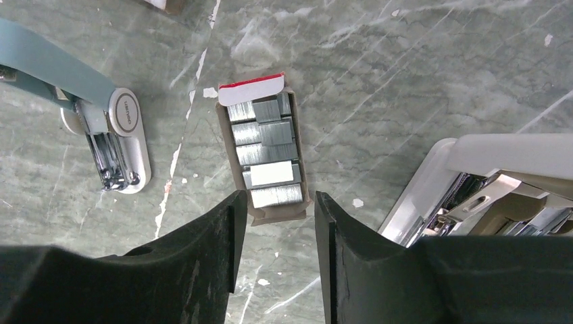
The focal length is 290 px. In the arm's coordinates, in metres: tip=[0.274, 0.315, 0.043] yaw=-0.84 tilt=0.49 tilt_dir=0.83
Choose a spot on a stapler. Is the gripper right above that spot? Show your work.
Stapler: pixel (40, 70)
Spot straight below the gripper: (284, 174)
Gap right in the picture ~ -0.085 m
Gap up in the picture ~ 0.064 m
Picture right, in the arm's axes = (cos(yaw), sin(yaw)) = (cos(-0.84), sin(-0.84)) = (0.667, -0.745)
Picture up, in the arm's axes = (-sin(yaw), cos(yaw)) = (0.745, 0.667)
Move = gap right * picture right + gap up * picture up = -0.085 * (0.667, -0.745) + 0.064 * (0.745, 0.667) = (-0.009, 0.106) m
Target = tip + move = (0.274, 0.315) + (-0.009, 0.106) = (0.265, 0.421) m
Length of the move = sqrt((-0.009)**2 + 0.106**2) = 0.106 m
Lined up (within 0.02 m)? 0.106 >= 0.02, so no
